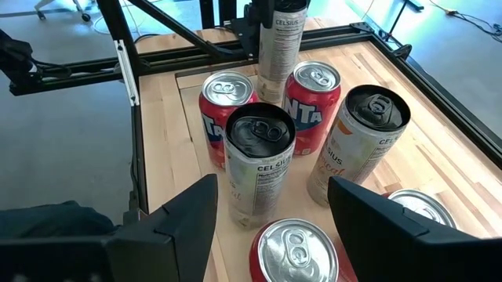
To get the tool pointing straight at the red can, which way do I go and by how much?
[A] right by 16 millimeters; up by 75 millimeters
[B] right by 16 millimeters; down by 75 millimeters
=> B
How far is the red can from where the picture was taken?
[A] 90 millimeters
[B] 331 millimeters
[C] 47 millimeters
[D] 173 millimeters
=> D
